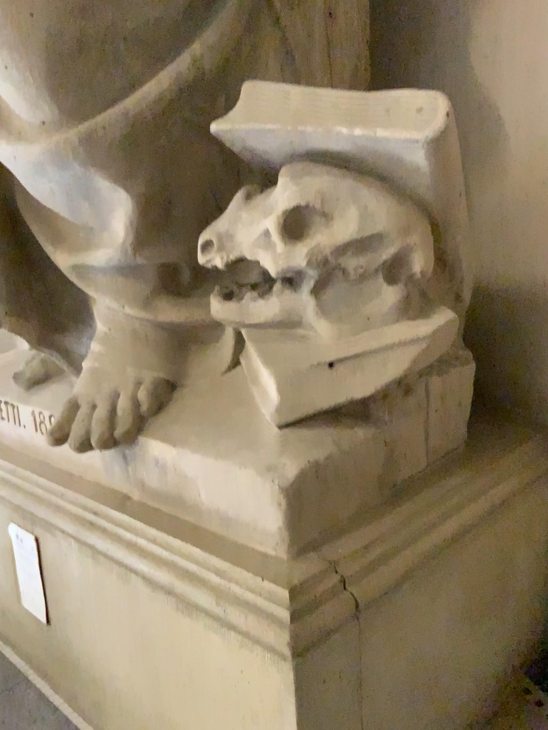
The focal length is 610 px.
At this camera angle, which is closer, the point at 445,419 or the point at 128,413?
the point at 128,413

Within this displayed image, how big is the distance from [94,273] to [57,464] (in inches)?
17.2

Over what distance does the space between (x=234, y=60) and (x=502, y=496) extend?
1.02 metres

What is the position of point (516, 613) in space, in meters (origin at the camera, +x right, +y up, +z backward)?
(0.53, -0.55, -1.34)

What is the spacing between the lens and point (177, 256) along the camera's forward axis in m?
1.22

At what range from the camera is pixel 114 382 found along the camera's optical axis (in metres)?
1.17

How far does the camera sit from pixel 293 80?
133 cm

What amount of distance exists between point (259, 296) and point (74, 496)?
55 cm

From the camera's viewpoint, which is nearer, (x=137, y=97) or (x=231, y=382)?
(x=137, y=97)

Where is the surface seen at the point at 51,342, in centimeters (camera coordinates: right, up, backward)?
(-51, 5, -139)

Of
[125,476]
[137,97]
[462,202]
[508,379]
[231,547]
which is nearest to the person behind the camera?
[231,547]

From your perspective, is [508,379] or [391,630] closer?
[391,630]

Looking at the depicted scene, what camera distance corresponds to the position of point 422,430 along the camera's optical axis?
1.17 metres

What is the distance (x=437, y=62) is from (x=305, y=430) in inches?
45.0

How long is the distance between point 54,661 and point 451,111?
162 cm

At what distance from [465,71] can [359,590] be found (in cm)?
128

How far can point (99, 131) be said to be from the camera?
1.02m

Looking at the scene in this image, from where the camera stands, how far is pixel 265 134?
0.98 metres

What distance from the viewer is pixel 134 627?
107cm

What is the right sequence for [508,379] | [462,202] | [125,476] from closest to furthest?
[462,202], [125,476], [508,379]

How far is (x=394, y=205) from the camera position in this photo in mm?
970

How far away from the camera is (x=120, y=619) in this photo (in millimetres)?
1102

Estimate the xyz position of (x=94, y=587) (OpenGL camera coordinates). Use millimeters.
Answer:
(-342, -425, -1156)
